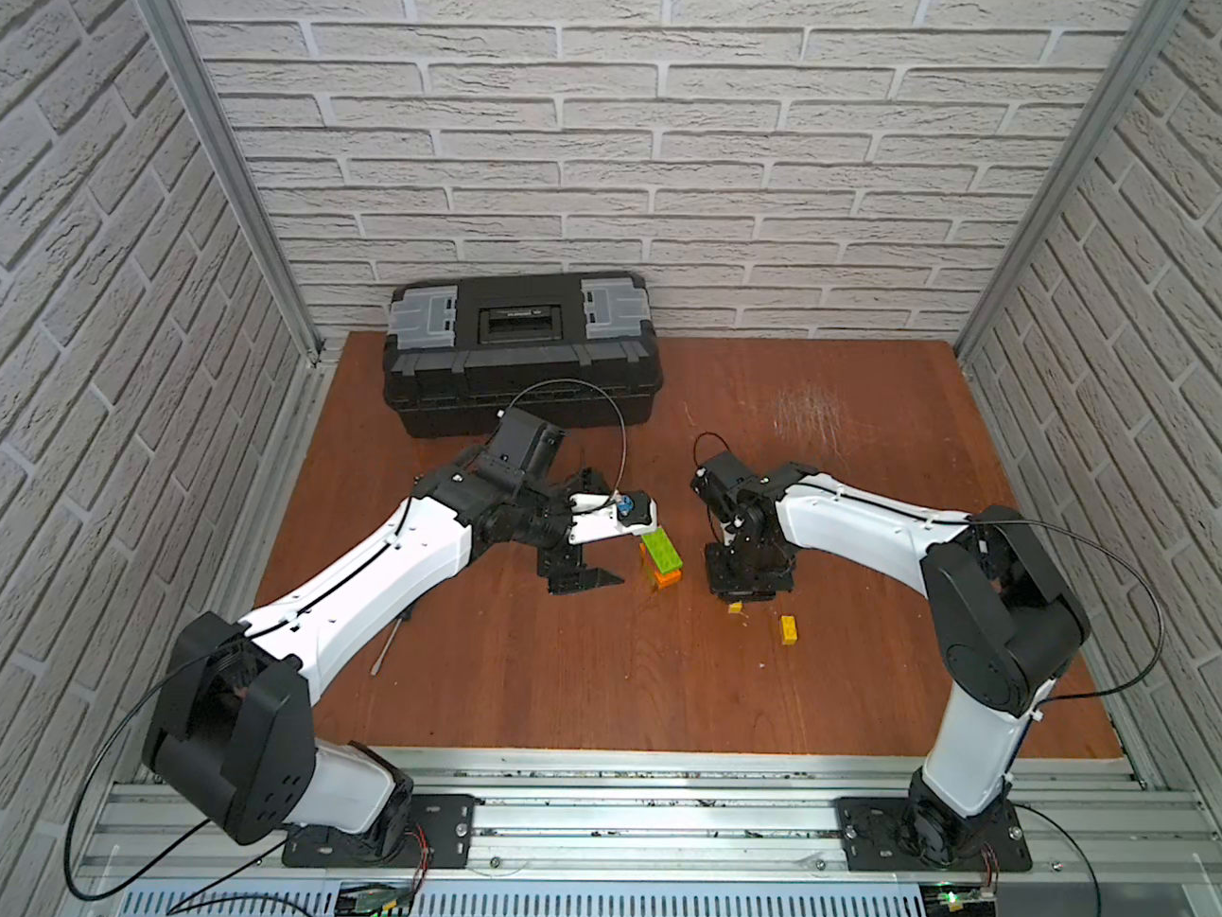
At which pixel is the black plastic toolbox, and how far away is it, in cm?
(550, 349), 98.3 cm
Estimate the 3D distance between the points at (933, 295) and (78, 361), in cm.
122.4
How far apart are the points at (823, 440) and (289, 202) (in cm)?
91.3
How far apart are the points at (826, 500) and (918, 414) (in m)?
0.603
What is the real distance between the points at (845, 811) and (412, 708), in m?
0.516
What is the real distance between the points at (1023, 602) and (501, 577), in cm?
64.1
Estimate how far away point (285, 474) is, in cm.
107.9
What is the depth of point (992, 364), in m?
1.206
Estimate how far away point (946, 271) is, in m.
1.144
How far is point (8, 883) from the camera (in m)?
0.645
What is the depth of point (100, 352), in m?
0.741
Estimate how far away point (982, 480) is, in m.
1.059
